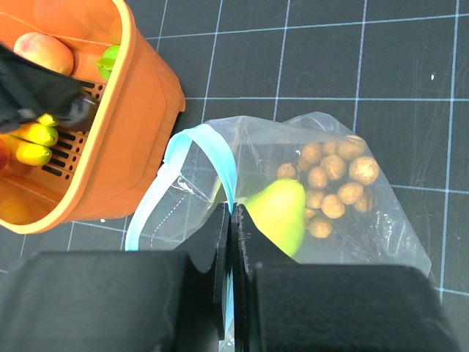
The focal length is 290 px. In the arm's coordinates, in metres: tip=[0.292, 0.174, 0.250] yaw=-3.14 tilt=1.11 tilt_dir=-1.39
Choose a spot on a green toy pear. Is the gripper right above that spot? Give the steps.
Green toy pear: at (275, 209)
Going straight down, the gripper lands at: (273, 220)
Error right in the picture ≈ 0.002 m
Error up in the picture ≈ 0.010 m
Picture right, in the arm's axes = (cos(yaw), sin(yaw)) = (cos(-3.14), sin(-3.14)) = (-1.000, -0.002)
Picture up, in the arm's axes = (-sin(yaw), cos(yaw)) = (0.002, -1.000)
Move = error right × picture right + error up × picture up = 0.002 × (-1.000, -0.002) + 0.010 × (0.002, -1.000) = (-0.002, -0.010) m
Target = tip + move = (0.292, 0.174) + (-0.002, -0.010) = (0.290, 0.164) m
Length of the move = √((-0.002)² + (-0.010)²) = 0.010 m
Lined up (within 0.02 m)? 0.010 < 0.02, so yes
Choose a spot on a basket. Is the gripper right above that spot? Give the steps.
Basket: at (98, 175)
Going straight down, the gripper lands at: (273, 220)
Error right in the picture ≈ -0.178 m
Error up in the picture ≈ 0.046 m
Picture right, in the arm's axes = (cos(yaw), sin(yaw)) = (cos(-3.14), sin(-3.14)) = (-1.000, -0.002)
Picture up, in the arm's axes = (-sin(yaw), cos(yaw)) = (0.002, -1.000)
Move = error right × picture right + error up × picture up = -0.178 × (-1.000, -0.002) + 0.046 × (0.002, -1.000) = (0.178, -0.046) m
Target = tip + move = (0.292, 0.174) + (0.178, -0.046) = (0.470, 0.128) m
Length of the move = √(0.178² + (-0.046)²) = 0.184 m
Lined up (within 0.02 m)? 0.184 ≥ 0.02, so no
